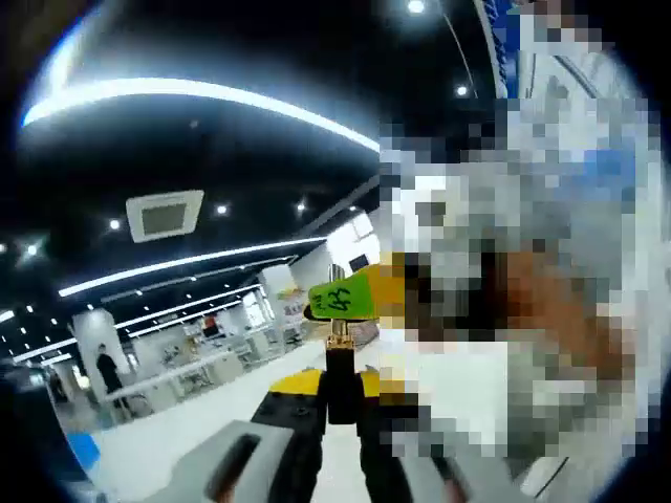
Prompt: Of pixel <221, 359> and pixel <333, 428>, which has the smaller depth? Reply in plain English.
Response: It looks like pixel <333, 428> is nearer.

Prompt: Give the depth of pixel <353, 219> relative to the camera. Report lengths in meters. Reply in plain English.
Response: The camera is 5.93 m from pixel <353, 219>.

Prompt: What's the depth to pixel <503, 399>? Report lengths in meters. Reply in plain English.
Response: Approximately 0.20 m.

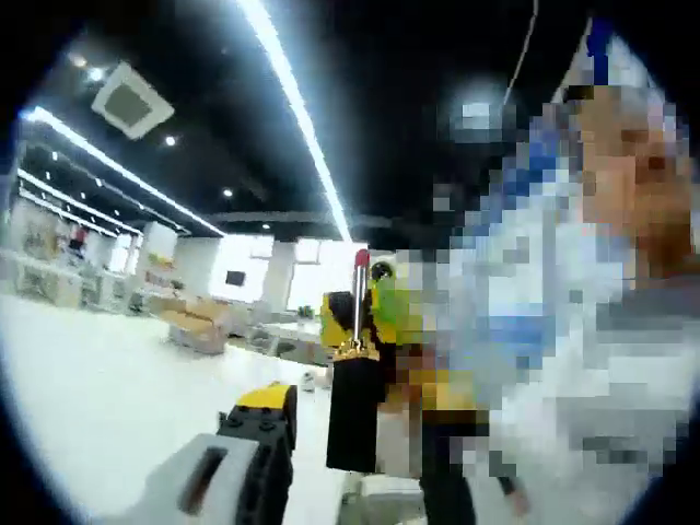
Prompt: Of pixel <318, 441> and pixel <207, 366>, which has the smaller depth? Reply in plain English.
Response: It looks like pixel <318, 441> is nearer.

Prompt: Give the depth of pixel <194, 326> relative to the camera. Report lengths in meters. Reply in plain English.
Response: The camera is 0.63 m from pixel <194, 326>.

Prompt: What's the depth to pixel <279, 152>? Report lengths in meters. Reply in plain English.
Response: Approximately 2.65 m.

